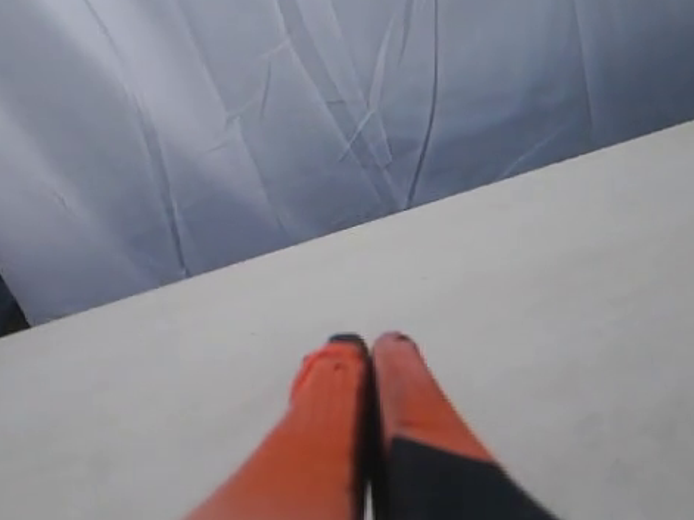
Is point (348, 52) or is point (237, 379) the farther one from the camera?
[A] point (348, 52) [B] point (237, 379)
[A]
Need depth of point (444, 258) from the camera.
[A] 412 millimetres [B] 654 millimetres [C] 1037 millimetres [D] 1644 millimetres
[B]
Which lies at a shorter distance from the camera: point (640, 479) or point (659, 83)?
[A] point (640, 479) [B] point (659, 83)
[A]
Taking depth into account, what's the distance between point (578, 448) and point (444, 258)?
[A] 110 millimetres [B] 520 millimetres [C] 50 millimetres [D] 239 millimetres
[D]
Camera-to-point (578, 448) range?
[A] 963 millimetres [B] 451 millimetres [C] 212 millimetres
[B]
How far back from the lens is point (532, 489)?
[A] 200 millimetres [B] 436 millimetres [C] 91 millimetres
[B]
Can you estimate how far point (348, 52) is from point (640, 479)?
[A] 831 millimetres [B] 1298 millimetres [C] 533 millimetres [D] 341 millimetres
[C]
